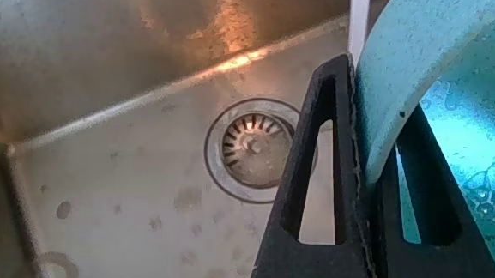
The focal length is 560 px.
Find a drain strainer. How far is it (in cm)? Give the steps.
Location: (247, 147)
Edge pixels: (232, 196), (261, 99)
Apparent span = √((261 - 232)² + (196 - 99)²) = 101 px
Physical span ≈ 10.8 cm
Depth = focal length × physical span / apparent span = 560 × 10.8 / 101 = 59.9 cm
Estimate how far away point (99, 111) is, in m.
0.561
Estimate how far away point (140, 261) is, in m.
0.536
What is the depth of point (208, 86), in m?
0.600
